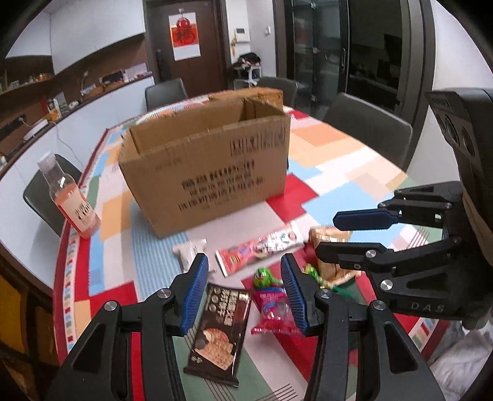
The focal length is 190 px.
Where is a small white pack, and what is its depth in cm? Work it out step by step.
Pixel: (186, 254)
Opposite edges: (179, 259), (205, 247)
Apparent size = sqrt((205 - 179)**2 + (259 - 247)**2) = 29 px
Actual size ~ 3.9 cm
Distance from the camera = focal length * actual size / apparent size = 190 * 3.9 / 29 = 25.6 cm
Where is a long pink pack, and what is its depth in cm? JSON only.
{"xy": [262, 246], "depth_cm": 25.6}
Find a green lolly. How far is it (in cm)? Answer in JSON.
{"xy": [263, 276], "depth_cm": 21.4}
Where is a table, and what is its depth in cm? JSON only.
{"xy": [339, 148], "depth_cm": 46.0}
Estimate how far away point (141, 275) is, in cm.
24.3
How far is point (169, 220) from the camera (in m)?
0.264
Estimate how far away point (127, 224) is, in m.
0.317
